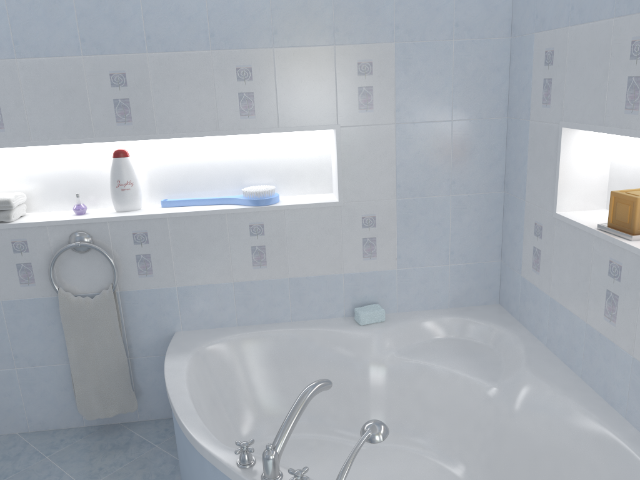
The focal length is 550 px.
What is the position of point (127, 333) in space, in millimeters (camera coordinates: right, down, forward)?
(-881, 427, 2532)

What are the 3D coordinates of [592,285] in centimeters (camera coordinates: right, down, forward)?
(93, 15, 189)

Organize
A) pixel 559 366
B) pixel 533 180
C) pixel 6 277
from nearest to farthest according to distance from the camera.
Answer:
1. pixel 559 366
2. pixel 533 180
3. pixel 6 277

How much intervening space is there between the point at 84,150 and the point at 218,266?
793 millimetres

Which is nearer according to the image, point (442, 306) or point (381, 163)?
point (381, 163)

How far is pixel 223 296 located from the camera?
2533 mm

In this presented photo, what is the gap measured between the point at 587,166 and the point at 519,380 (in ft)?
2.73

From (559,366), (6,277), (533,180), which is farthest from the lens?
(6,277)

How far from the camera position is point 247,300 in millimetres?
2551

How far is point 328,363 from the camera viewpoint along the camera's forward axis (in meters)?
2.47

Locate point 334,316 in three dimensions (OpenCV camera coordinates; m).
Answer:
(0.07, 0.36, 2.62)

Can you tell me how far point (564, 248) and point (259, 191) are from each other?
1259mm

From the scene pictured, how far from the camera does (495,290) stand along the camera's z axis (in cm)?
267

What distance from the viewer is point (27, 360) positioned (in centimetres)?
252

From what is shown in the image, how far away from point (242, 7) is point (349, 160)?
2.48 feet

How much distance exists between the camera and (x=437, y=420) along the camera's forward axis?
230 cm

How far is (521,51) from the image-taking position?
2273 mm

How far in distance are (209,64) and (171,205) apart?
2.15 ft

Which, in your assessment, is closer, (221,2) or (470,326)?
(221,2)

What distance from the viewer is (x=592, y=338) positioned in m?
1.91

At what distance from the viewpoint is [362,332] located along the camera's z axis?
8.14ft

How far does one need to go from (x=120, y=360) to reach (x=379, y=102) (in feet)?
5.31
